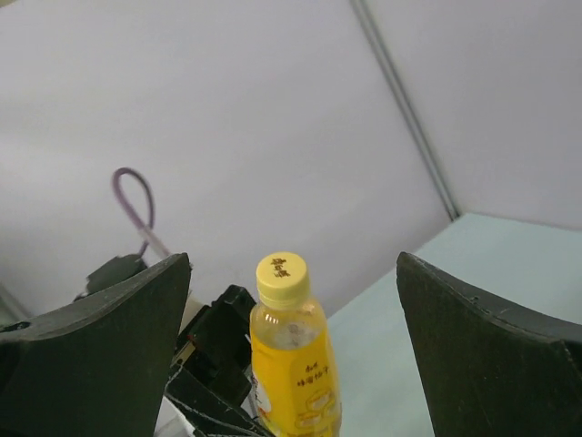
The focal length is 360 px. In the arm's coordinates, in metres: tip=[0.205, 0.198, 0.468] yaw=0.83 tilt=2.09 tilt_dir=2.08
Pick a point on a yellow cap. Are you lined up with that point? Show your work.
Yellow cap: at (284, 286)
Going straight down, the gripper lands: below the image
Error right in the image ~ -0.021 m
Error up in the image ~ 0.043 m
Image right, in the arm's axes = (cos(yaw), sin(yaw)) = (cos(0.83), sin(0.83)) = (0.675, 0.738)
Image up, in the arm's axes = (-sin(yaw), cos(yaw)) = (-0.738, 0.675)
Move = error right * image right + error up * image up = -0.021 * (0.675, 0.738) + 0.043 * (-0.738, 0.675) = (-0.046, 0.014) m
Goal = tip + move = (0.205, 0.198) + (-0.046, 0.014) = (0.159, 0.212) m
Distance to move = sqrt((-0.046)**2 + 0.014**2) = 0.048 m
Lined up (within 0.02 m)? 0.048 >= 0.02, so no
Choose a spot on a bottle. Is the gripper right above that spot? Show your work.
Bottle: at (296, 381)
Going straight down, the gripper lands: below the image
Error right in the image ~ -0.048 m
Error up in the image ~ 0.050 m
Image right, in the arm's axes = (cos(yaw), sin(yaw)) = (cos(0.83), sin(0.83)) = (0.675, 0.738)
Image up, in the arm's axes = (-sin(yaw), cos(yaw)) = (-0.738, 0.675)
Move = error right * image right + error up * image up = -0.048 * (0.675, 0.738) + 0.050 * (-0.738, 0.675) = (-0.069, -0.002) m
Goal = tip + move = (0.205, 0.198) + (-0.069, -0.002) = (0.136, 0.196) m
Distance to move = sqrt((-0.069)**2 + (-0.002)**2) = 0.069 m
Lined up (within 0.02 m)? 0.069 >= 0.02, so no
